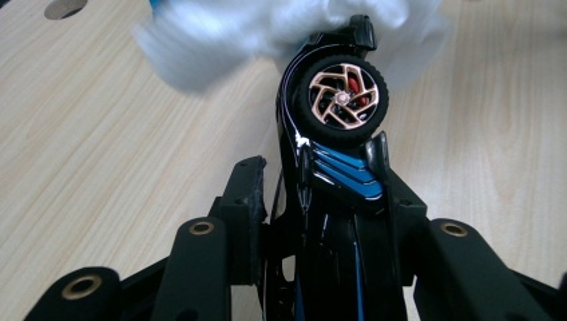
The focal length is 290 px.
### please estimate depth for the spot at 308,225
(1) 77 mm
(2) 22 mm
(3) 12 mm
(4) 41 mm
1

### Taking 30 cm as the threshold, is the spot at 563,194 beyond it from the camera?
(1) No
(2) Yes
1

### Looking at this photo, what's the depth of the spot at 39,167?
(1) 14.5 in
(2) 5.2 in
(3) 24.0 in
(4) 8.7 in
4

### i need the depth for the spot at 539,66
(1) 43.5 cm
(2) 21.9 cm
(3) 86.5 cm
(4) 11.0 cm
2

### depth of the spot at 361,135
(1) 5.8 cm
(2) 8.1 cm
2

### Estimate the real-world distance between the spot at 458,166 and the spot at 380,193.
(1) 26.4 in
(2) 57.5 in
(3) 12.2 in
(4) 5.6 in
4

